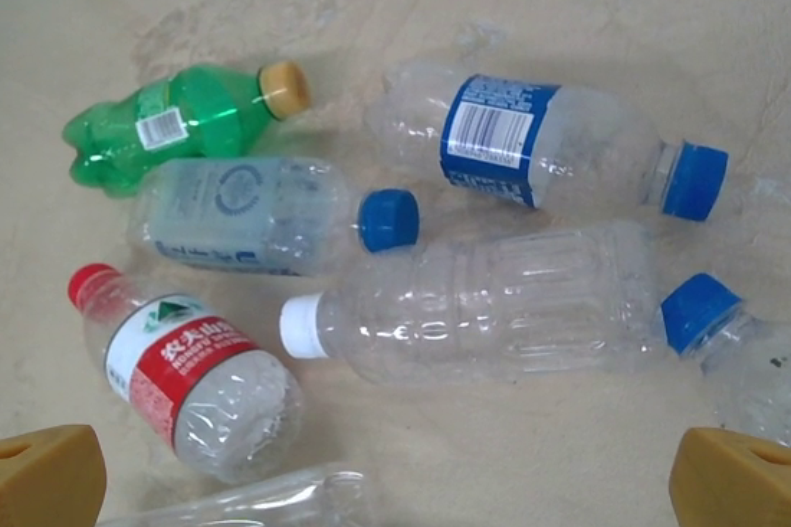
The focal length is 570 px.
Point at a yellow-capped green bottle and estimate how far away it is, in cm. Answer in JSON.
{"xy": [210, 108], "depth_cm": 32.3}
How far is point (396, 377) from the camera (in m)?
0.24
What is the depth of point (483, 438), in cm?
25.8
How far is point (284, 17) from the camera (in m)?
0.40
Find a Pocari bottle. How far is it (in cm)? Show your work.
Location: (560, 150)
Opposite edges: (376, 102), (719, 188)
Span in the image = sqrt((719 - 376)**2 + (188 - 102)**2) = 354 px
Actual span ~ 15.2 cm
Distance from the camera = focal length * actual span / span in the image = 570 * 15.2 / 354 = 24.5 cm
